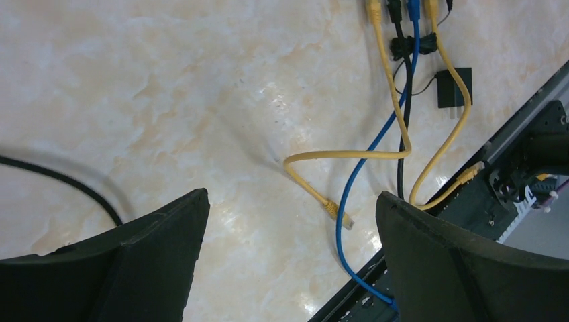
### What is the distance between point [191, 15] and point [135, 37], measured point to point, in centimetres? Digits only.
5.5

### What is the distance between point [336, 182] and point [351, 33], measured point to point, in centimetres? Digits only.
17.1

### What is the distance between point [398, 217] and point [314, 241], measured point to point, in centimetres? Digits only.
22.7

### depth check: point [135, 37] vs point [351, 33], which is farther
point [351, 33]

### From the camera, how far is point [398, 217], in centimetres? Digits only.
11.8

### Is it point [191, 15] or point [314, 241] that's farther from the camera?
point [314, 241]

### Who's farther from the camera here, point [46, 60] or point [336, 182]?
point [336, 182]

